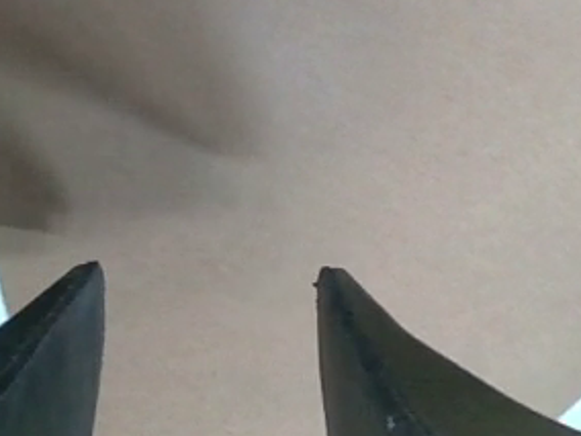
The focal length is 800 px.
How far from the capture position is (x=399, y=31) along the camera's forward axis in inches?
6.01

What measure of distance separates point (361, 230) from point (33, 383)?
10.4cm

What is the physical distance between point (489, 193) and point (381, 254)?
3.0cm

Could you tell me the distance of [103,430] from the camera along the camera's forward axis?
20.6 cm

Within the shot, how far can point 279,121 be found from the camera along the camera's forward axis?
0.157 meters

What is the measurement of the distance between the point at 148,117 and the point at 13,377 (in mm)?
65

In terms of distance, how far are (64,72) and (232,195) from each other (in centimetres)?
4.7

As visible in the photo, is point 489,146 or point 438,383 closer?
point 438,383

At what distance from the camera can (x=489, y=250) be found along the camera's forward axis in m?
0.213

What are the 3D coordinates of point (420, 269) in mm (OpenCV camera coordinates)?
(33, 13, 207)

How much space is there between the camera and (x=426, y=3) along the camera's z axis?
15.0 cm

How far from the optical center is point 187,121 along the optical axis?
0.149m

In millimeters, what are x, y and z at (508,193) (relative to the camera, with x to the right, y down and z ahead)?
(53, -6, 199)

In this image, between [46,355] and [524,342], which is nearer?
[46,355]

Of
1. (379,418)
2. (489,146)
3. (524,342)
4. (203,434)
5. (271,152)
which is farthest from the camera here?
(524,342)

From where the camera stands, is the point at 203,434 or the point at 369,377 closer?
the point at 369,377

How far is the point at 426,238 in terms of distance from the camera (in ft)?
0.654

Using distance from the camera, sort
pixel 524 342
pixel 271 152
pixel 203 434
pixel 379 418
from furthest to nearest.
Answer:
1. pixel 524 342
2. pixel 203 434
3. pixel 271 152
4. pixel 379 418

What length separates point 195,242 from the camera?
17.1cm

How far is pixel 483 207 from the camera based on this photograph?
0.199 meters

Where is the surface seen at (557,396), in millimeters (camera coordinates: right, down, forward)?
(94, 63, 290)

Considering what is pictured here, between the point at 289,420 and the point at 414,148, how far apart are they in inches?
3.86

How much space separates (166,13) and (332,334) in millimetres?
59
